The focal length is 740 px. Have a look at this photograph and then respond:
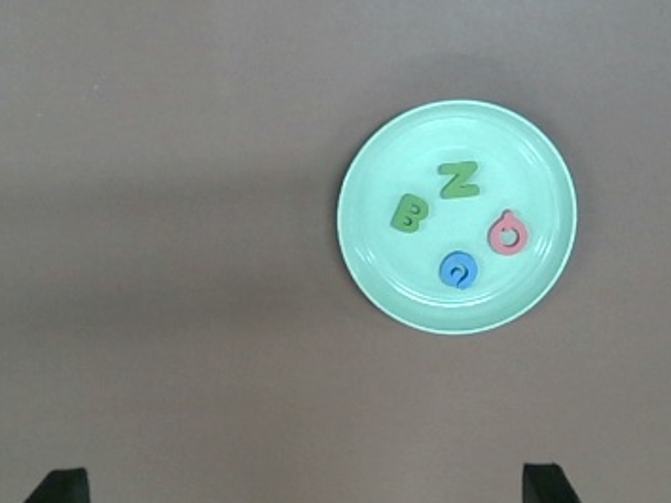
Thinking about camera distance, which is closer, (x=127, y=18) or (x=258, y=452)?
(x=127, y=18)

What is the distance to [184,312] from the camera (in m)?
0.66

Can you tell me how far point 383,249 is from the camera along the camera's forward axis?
2.081 feet

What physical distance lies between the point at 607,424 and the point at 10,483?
55.9cm

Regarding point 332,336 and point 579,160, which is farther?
point 332,336

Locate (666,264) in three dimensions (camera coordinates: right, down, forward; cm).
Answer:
(28.7, 1.1, 62.9)

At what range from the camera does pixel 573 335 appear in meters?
0.65

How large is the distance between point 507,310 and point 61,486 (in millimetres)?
523

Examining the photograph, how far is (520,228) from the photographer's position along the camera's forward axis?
2.043ft

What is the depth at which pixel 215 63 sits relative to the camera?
0.61 m

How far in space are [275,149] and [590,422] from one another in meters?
0.37

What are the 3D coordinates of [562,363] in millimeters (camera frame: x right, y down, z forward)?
(202, 99, 655)

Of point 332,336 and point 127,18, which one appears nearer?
point 127,18

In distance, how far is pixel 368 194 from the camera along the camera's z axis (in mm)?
622

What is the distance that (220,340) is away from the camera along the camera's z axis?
665mm

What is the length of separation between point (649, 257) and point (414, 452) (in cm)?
27.3

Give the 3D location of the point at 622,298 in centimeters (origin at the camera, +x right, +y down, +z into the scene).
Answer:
(25.2, 4.1, 63.8)

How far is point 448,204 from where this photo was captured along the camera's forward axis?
623 millimetres

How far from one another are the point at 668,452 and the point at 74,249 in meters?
0.56

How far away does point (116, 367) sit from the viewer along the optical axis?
2.218 ft

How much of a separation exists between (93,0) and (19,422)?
388 mm
